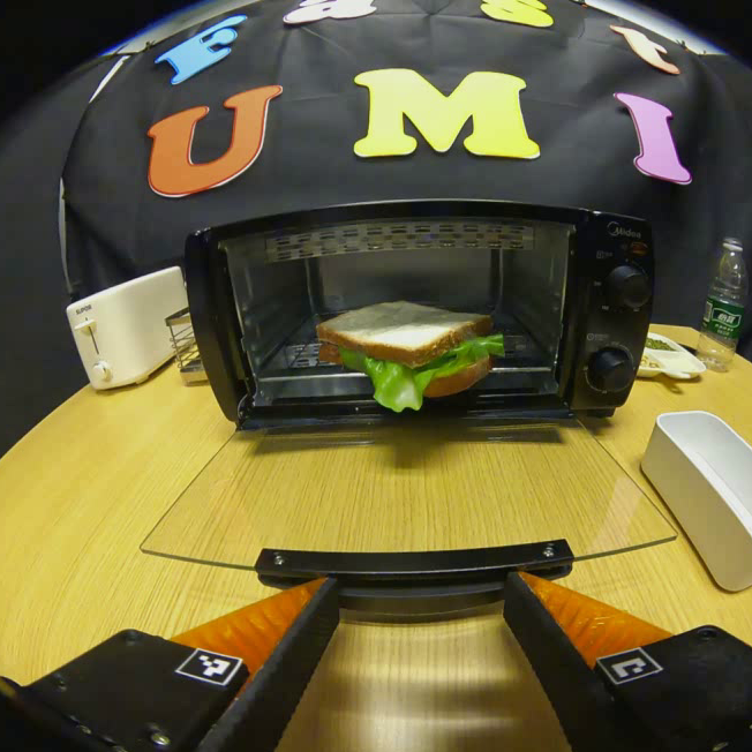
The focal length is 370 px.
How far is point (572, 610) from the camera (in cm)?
10.3
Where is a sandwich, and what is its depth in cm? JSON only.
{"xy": [422, 347], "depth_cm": 22.7}
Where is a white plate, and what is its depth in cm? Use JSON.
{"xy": [678, 361], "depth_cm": 36.7}
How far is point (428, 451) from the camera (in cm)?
26.6
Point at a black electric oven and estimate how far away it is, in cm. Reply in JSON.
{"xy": [284, 292], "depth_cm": 31.4}
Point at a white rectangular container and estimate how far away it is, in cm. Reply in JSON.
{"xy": [720, 476], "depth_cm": 20.2}
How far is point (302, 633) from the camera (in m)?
0.095
